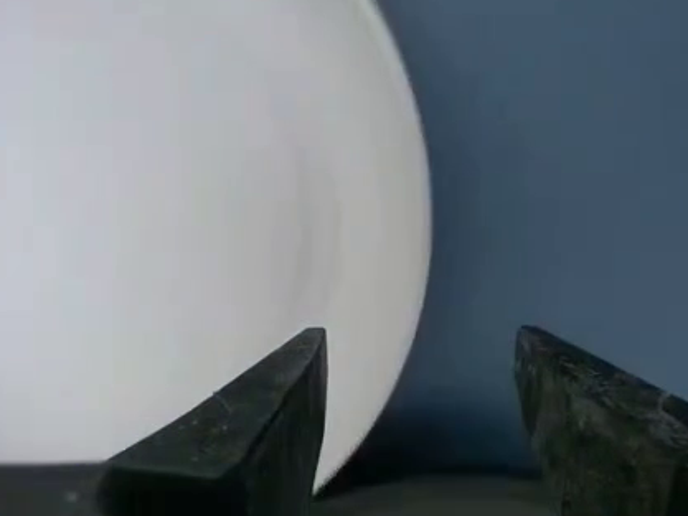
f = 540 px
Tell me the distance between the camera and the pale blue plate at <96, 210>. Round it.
about 15 cm
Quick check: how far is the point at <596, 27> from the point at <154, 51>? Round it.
about 11 cm
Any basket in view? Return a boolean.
false
